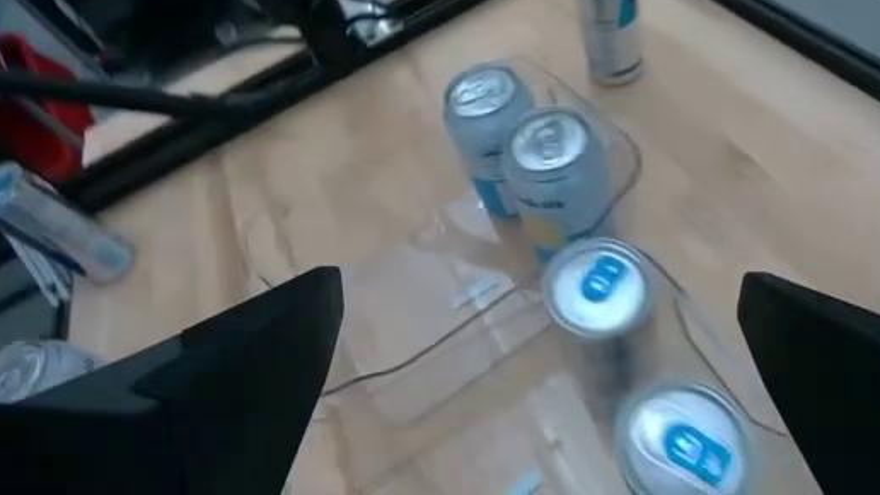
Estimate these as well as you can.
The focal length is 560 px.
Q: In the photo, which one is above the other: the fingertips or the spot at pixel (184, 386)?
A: The fingertips.
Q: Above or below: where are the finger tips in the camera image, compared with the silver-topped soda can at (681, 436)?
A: Above.
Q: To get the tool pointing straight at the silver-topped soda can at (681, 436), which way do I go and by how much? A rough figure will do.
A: Right by 0.06 m and down by 0.11 m.
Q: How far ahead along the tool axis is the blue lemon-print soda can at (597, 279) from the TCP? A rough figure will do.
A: ~0.14 m.
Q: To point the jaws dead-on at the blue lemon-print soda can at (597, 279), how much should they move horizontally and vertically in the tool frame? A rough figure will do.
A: Right by 0.04 m and down by 0.08 m.
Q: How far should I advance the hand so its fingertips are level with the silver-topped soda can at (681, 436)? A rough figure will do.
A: ~0.07 m.
